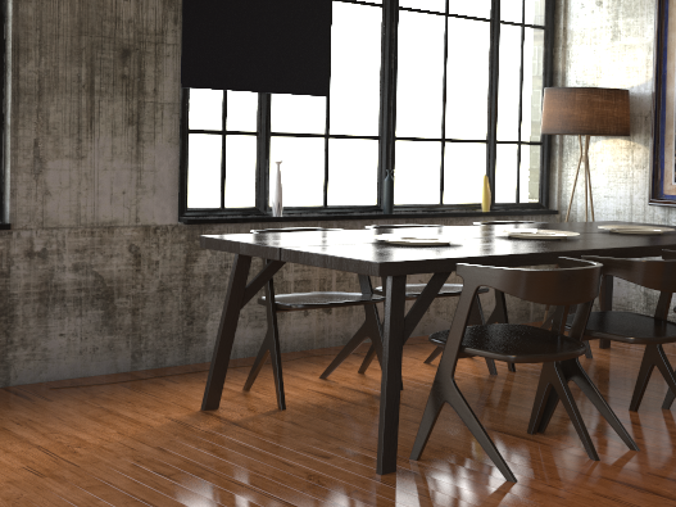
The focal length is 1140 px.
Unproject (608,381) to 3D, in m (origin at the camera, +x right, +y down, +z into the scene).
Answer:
(1.81, 0.86, 7.53)

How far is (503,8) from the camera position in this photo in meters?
9.65

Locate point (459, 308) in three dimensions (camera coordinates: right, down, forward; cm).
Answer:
(58, 26, 541)

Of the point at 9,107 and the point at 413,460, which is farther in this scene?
the point at 9,107

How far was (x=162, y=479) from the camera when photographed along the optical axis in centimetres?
533

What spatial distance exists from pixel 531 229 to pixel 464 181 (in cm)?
199

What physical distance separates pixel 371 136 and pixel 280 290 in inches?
57.0

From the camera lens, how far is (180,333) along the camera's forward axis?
7.94m

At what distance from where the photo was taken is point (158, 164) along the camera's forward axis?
7723mm

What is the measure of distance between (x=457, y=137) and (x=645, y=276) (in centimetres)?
391

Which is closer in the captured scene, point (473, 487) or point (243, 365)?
point (473, 487)

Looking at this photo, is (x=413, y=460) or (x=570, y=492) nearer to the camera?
(x=570, y=492)

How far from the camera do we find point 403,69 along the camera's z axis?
9047 millimetres

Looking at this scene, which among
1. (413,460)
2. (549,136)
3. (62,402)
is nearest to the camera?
(413,460)

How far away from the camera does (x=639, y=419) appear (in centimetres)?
649

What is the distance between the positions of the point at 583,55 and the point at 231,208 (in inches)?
143

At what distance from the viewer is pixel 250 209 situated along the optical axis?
830 cm

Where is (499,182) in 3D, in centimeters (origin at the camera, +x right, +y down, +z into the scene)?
(141, -61, 981)

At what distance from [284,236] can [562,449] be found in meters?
1.99

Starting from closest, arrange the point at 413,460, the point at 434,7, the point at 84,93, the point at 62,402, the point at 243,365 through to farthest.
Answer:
the point at 413,460
the point at 62,402
the point at 84,93
the point at 243,365
the point at 434,7

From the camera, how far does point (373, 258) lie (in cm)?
544

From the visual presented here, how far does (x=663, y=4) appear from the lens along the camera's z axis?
9.12 meters

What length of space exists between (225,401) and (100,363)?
113 centimetres
